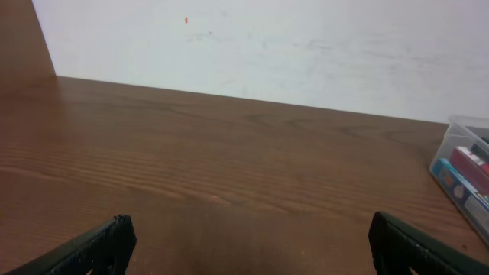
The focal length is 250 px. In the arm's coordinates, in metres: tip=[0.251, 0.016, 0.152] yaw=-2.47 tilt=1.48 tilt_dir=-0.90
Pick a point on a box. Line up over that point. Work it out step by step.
Box: at (467, 132)
Going straight down, the gripper lands: below the image
Gap right in the image ≈ 0.328 m
Gap up in the image ≈ 0.245 m
Image right, in the arm's axes = (cos(yaw), sin(yaw)) = (cos(-2.47), sin(-2.47)) = (-0.783, -0.622)
Image up, in the arm's axes = (-sin(yaw), cos(yaw)) = (0.622, -0.783)
Move = gap right * image right + gap up * image up = 0.328 * (-0.783, -0.622) + 0.245 * (0.622, -0.783) = (-0.104, -0.396) m
Goal = tip + move = (0.251, 0.016) + (-0.104, -0.396) = (0.147, -0.380) m
Distance to move = sqrt((-0.104)^2 + (-0.396)^2) = 0.409 m
Lined up to begin with (within 0.02 m)? 0.409 >= 0.02, so no
